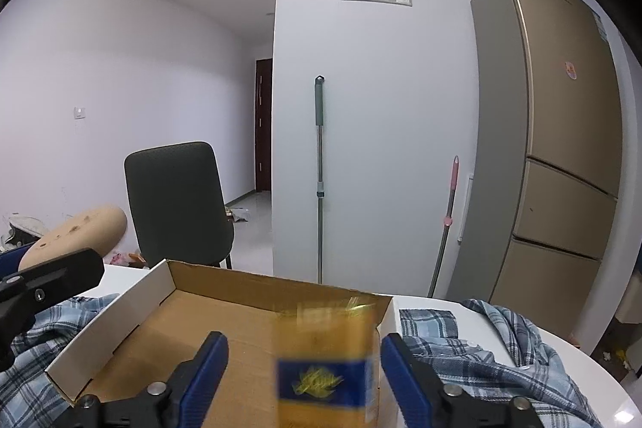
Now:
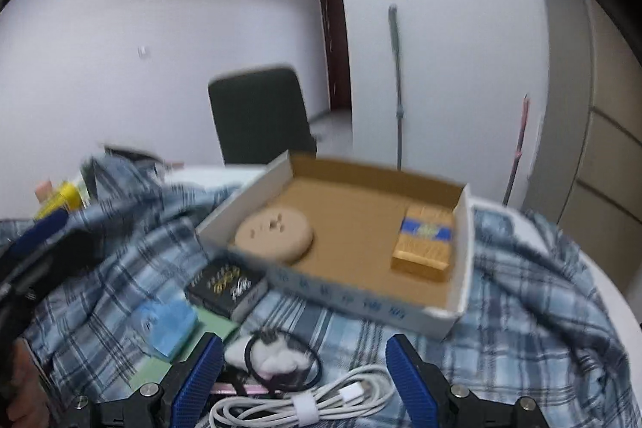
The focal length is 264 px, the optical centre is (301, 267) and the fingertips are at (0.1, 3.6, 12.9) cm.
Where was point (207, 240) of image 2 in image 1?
[60, 381]
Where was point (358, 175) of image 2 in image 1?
[249, 288]
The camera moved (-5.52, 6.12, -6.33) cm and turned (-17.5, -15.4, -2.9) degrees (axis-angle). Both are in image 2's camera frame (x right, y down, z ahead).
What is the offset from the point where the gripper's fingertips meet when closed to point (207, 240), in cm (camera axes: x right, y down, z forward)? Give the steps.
Match in image 1: (60, 381)
Lens distortion: too large to triangulate
Depth by eye ≈ 24.0 cm
Right of the camera ≈ -9.0 cm
Down from the camera ≈ -2.6 cm
Offset = (right, down, depth) - fingertips = (-9.0, -2.6, 24.0) - (0.1, 3.6, 12.9) = (-9.1, -6.2, 11.1) cm
Between the fingers? no
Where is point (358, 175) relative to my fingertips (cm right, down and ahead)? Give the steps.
Match in image 1: (249, 288)
Lens distortion: too large to triangulate
Depth by eye ≈ 31.7 cm
Right of the camera ≈ 7.3 cm
Down from the camera ≈ -11.7 cm
Offset = (right, down, depth) - fingertips = (7.3, -11.7, 31.7) - (0.1, 3.6, 12.9) = (7.2, -15.3, 18.8) cm
Between the fingers? no
